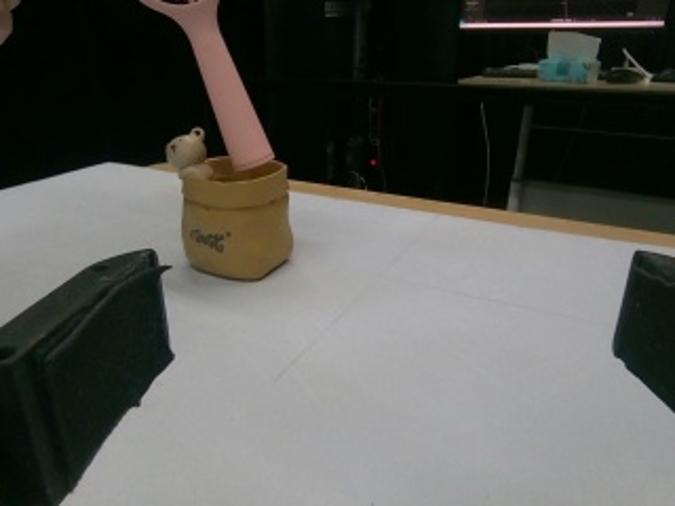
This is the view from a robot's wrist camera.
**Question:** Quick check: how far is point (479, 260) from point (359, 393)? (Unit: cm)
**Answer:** About 18 centimetres

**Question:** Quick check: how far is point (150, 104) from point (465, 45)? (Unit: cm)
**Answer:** About 106 centimetres

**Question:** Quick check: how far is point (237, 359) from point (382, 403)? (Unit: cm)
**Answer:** About 9 centimetres

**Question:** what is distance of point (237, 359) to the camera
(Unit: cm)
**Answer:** About 26 centimetres

